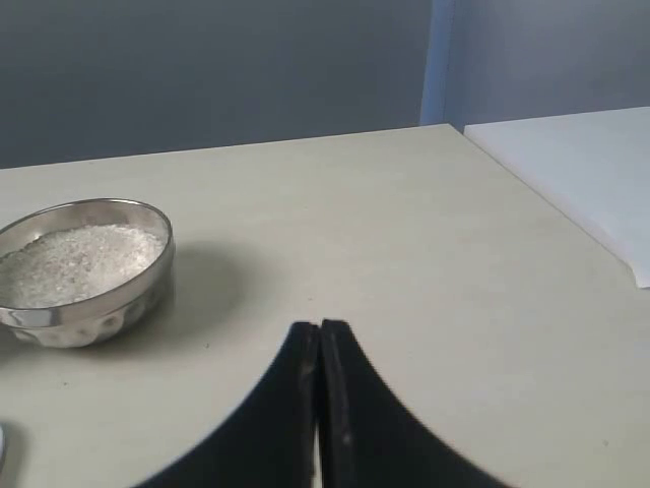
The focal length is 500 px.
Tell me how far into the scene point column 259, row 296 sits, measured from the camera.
Somewhere near 16.5in.
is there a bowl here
Yes
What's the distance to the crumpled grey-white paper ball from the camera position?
I can't find the crumpled grey-white paper ball in this picture.
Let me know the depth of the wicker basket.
I can't find the wicker basket in this picture.
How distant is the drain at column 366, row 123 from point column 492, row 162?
I can't answer that: there isn't a drain in the photo.
